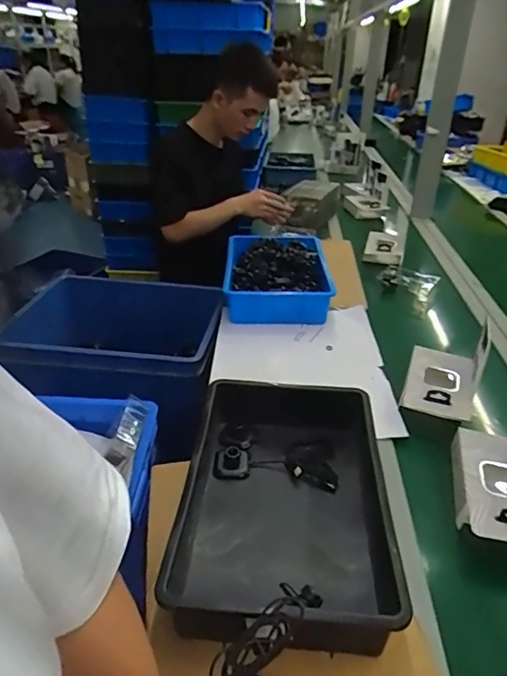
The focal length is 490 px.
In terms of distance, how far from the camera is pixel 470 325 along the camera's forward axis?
4.563 feet

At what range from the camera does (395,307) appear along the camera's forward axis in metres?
1.476

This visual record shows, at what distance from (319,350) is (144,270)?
50.63 inches

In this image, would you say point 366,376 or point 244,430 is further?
point 366,376

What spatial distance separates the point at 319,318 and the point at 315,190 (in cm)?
88.2

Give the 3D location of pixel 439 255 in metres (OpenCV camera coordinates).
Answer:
(0.672, -0.300, 1.768)

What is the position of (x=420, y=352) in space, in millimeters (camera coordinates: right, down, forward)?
(356, 30, 1044)

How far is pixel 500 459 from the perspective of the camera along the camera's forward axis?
0.786 m

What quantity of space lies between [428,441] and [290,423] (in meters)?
0.272

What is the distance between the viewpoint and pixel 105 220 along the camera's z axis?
2254mm

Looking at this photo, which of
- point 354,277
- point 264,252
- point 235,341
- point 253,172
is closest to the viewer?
point 235,341

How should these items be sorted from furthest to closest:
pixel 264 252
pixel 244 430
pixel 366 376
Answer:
1. pixel 264 252
2. pixel 366 376
3. pixel 244 430

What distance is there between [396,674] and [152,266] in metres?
1.843

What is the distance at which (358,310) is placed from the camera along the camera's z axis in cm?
125.3

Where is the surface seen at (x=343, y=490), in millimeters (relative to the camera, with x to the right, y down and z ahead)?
(141, 238, 763)

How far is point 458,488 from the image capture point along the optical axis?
2.511ft

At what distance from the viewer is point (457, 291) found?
1402mm

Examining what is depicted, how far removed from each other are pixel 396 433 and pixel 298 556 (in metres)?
0.290

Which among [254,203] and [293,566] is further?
[254,203]

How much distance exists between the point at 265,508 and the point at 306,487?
7.4 centimetres

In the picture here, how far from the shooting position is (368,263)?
1661 millimetres

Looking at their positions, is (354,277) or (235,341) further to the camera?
(354,277)

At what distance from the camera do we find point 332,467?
0.790 metres
